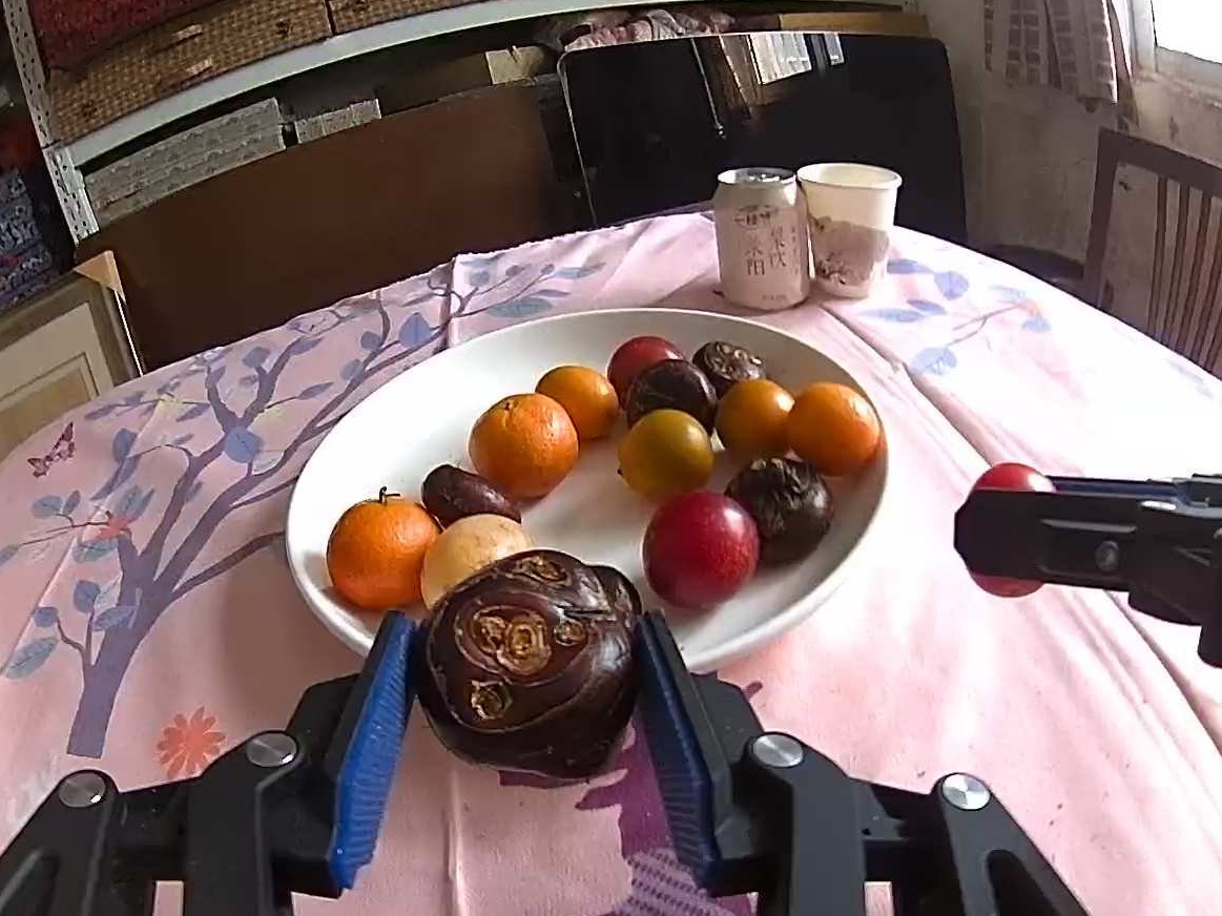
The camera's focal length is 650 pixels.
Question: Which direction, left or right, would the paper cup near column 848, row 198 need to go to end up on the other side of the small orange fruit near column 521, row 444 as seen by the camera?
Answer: left

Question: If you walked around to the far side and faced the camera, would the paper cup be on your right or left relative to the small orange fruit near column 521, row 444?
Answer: left

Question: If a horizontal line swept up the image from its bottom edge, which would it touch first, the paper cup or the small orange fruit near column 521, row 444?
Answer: the small orange fruit

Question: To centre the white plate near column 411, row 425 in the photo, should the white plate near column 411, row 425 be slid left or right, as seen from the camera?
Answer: right

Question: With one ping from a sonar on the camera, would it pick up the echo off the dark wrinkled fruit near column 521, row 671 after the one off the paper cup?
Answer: no

